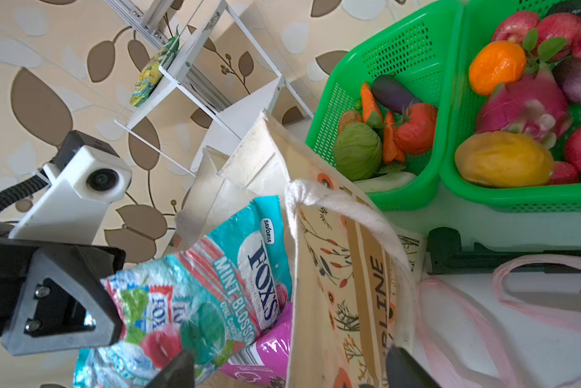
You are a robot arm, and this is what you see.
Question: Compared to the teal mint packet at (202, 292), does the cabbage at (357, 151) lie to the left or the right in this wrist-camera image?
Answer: Right

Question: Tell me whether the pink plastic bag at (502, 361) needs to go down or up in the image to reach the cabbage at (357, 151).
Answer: Up

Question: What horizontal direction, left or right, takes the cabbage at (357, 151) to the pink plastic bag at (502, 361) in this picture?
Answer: Right

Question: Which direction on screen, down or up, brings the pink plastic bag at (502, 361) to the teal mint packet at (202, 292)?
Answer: Up

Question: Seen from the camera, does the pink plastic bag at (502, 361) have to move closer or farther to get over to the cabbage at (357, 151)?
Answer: Farther

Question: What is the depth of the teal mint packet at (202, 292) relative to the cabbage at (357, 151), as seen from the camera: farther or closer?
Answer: Closer

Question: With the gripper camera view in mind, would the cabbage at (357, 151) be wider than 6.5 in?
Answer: No

